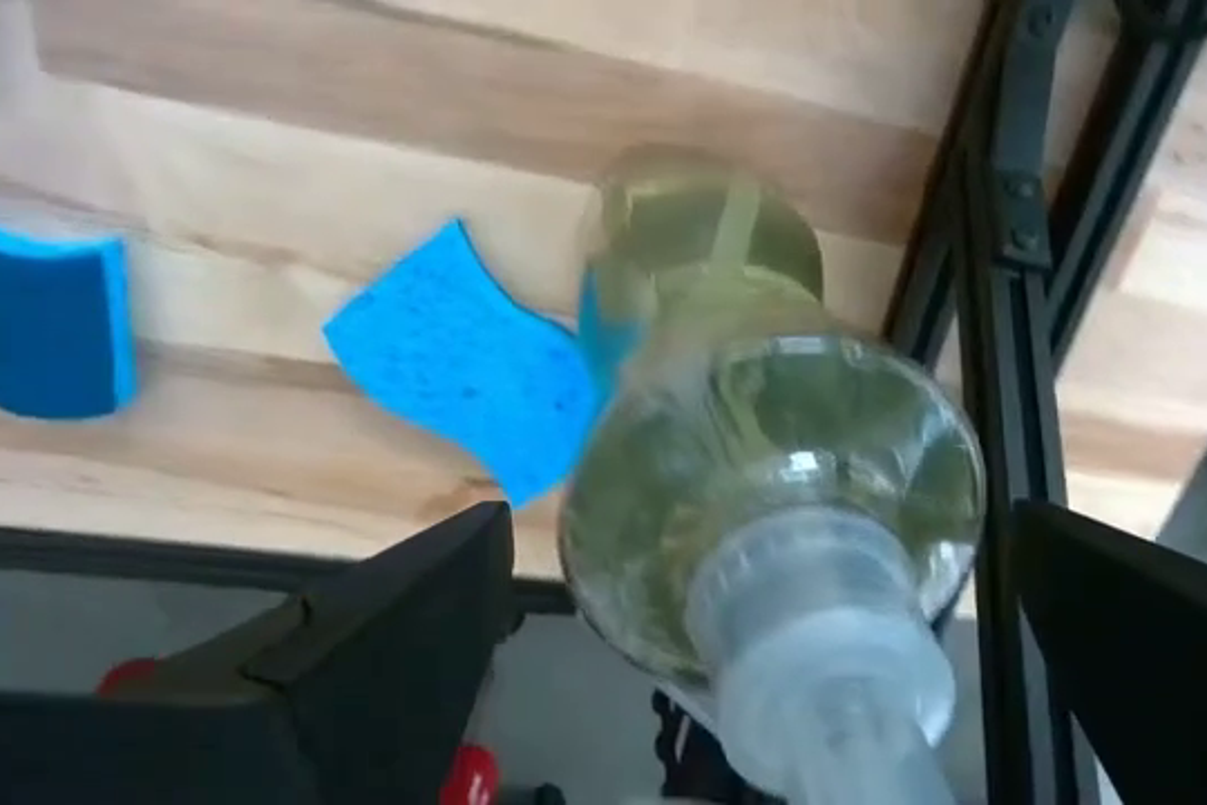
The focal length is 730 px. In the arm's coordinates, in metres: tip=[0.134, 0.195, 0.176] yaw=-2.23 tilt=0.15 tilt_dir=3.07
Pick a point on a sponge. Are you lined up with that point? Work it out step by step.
Sponge: pixel (468, 370)
Where the gripper would land: (695, 225)
Offset right in the image ≈ -0.088 m
Offset up in the image ≈ -0.051 m
Image right, in the arm's axes = (cos(yaw), sin(yaw)) = (cos(-2.23), sin(-2.23)) = (-0.612, -0.790)
Image up, in the arm's axes = (-sin(yaw), cos(yaw)) = (0.790, -0.612)
Move = offset right × image right + offset up × image up = -0.088 × (-0.612, -0.790) + (-0.051) × (0.790, -0.612) = (0.014, 0.101) m
Target = tip + move = (0.134, 0.195) + (0.014, 0.101) = (0.148, 0.296) m
Distance to move = √(0.014² + 0.101²) = 0.102 m
Lined up (within 0.02 m)? 0.102 ≥ 0.02, so no
